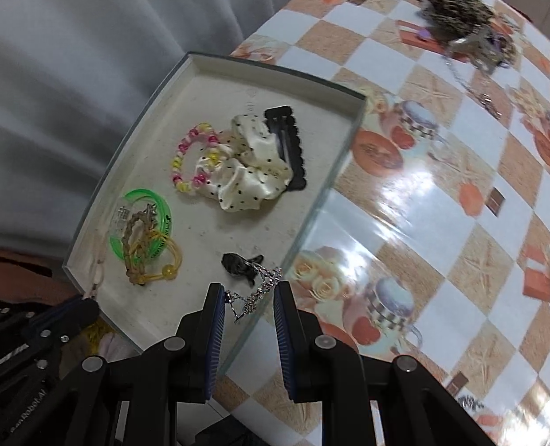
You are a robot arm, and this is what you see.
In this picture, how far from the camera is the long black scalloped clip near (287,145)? 240 mm.
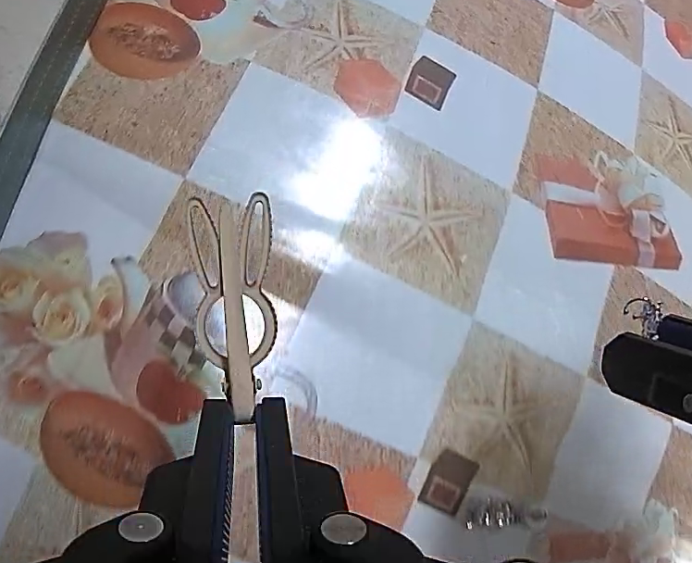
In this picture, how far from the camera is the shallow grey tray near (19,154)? 193 mm.
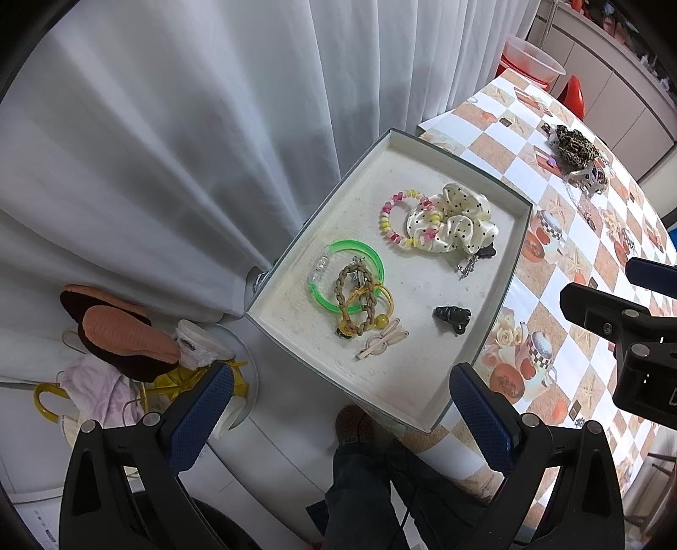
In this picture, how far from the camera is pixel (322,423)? 771 mm.
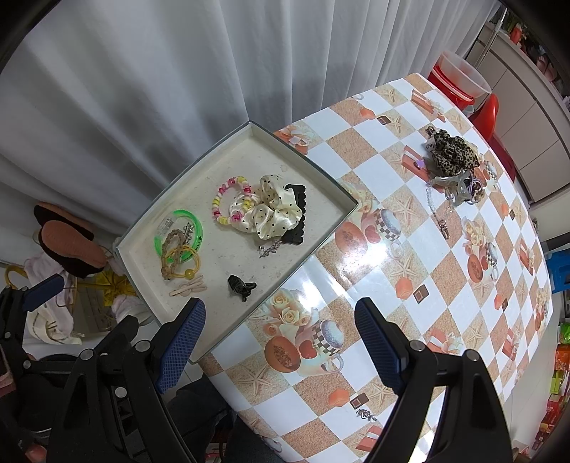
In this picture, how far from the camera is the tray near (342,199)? 284 mm.
